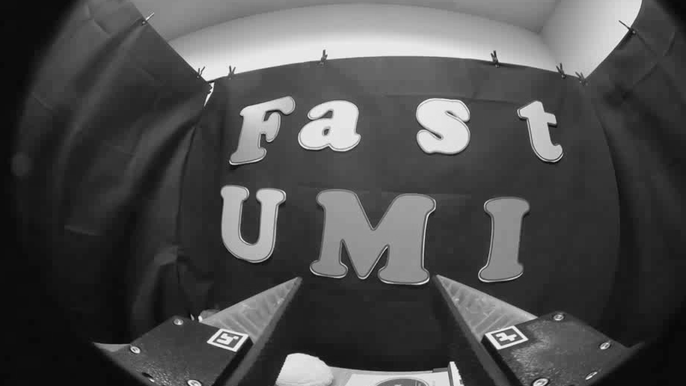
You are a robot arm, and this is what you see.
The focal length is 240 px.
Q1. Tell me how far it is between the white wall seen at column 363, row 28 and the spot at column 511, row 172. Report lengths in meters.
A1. 1.66 metres

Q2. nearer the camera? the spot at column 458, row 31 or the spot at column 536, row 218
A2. the spot at column 536, row 218

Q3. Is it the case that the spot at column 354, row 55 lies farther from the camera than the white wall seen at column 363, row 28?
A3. no

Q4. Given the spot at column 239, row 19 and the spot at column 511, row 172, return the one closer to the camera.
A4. the spot at column 511, row 172

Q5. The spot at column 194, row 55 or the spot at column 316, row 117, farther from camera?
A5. the spot at column 194, row 55

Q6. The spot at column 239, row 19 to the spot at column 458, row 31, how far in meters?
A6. 2.16 metres

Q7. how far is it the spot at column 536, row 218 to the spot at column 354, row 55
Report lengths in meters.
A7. 1.17 metres

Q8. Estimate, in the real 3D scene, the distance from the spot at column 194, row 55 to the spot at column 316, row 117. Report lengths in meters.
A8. 1.95 metres

